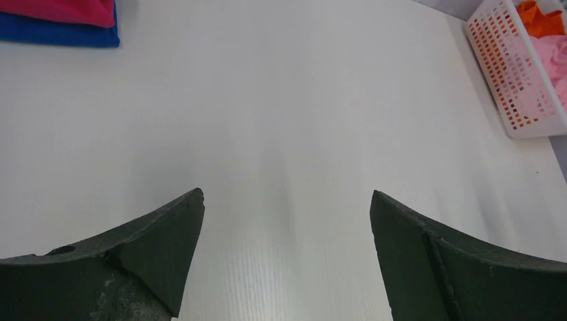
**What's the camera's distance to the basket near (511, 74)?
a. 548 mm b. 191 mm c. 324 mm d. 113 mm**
a.

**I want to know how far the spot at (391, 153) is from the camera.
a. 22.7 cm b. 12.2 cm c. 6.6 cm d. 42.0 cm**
d.

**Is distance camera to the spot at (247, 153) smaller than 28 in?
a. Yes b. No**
a.

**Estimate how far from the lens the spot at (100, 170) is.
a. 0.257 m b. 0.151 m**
a.

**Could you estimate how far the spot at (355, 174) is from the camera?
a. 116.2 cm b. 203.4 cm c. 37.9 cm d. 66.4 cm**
c.

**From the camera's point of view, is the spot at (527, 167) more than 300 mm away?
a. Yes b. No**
a.

